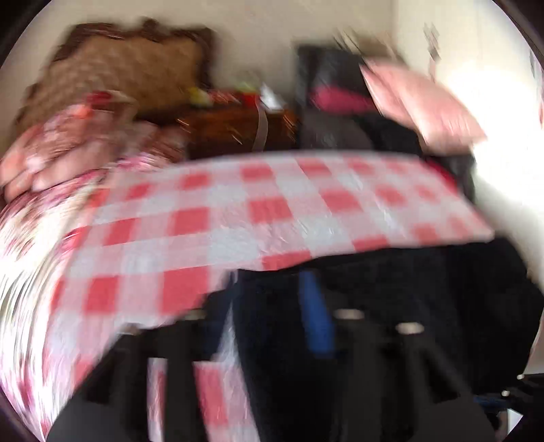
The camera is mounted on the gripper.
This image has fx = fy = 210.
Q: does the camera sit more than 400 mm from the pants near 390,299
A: No.
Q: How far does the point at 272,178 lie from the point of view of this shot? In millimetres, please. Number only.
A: 349
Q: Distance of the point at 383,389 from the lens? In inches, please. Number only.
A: 1.5
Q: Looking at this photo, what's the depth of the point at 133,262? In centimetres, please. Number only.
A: 21.4
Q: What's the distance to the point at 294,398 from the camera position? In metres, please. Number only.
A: 0.108
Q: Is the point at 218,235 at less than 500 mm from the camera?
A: Yes.
